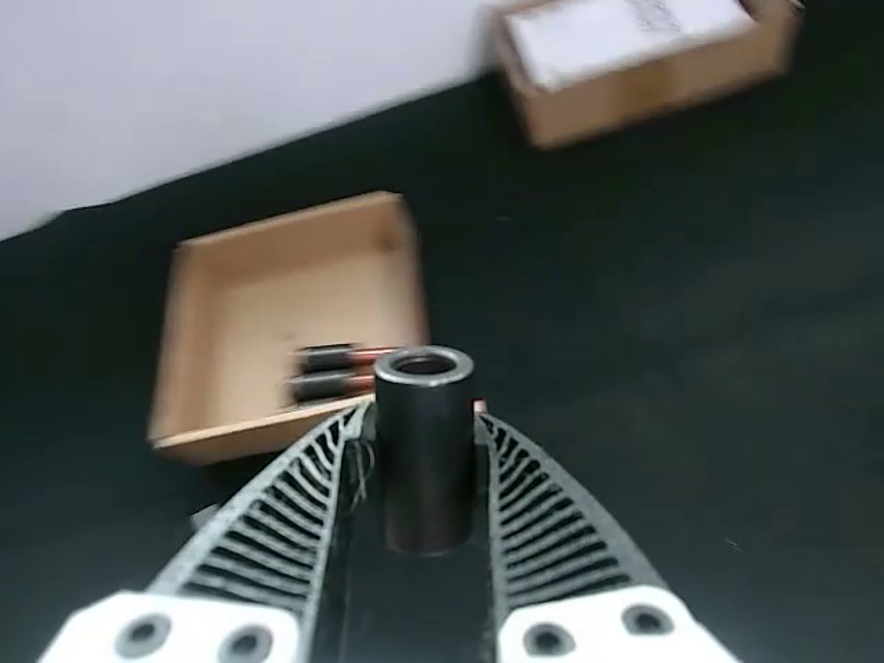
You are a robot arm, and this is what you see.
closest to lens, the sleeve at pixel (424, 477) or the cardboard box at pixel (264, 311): the sleeve
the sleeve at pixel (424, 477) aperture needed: 2.0cm
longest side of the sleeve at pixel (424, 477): 4.2cm
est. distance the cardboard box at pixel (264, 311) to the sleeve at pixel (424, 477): 36.9cm
